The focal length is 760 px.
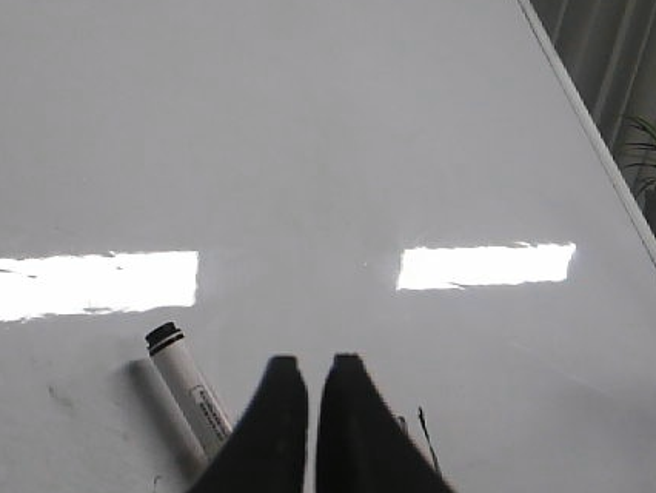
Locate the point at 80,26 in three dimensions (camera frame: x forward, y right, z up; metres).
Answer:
(0.371, -0.123, 0.109)

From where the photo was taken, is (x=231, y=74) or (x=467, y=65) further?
(x=467, y=65)

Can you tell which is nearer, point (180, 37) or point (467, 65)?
point (180, 37)

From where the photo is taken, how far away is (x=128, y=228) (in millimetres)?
339

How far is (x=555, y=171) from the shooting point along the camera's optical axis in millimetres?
583

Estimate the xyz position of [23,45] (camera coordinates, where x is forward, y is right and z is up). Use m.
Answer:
(0.347, -0.141, 0.093)

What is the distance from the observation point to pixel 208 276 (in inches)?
13.93

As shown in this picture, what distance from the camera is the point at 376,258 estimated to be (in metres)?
0.426

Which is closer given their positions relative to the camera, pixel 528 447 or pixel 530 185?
pixel 528 447

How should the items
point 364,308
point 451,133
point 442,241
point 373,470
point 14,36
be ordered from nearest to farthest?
point 373,470 → point 14,36 → point 364,308 → point 442,241 → point 451,133

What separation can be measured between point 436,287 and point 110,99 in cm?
21.0

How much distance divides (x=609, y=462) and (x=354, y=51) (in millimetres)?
300

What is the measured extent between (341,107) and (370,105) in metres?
0.025

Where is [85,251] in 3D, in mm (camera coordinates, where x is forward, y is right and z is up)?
(321, -103, -2)

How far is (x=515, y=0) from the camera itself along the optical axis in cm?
67.6

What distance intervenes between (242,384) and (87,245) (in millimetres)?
91

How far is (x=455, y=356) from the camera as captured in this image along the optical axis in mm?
430

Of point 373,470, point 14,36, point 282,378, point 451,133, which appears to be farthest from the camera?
point 451,133

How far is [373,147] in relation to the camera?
466 millimetres

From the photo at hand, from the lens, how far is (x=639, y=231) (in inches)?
24.61

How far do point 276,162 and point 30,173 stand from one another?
0.134m

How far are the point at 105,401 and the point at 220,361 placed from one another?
0.056 m

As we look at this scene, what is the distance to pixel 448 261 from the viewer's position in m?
0.463
